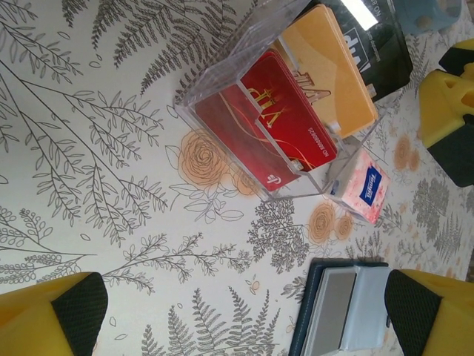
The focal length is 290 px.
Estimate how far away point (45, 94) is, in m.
0.132
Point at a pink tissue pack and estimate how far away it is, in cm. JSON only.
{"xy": [359, 188], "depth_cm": 26.0}
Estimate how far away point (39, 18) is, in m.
0.128
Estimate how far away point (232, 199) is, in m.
0.208
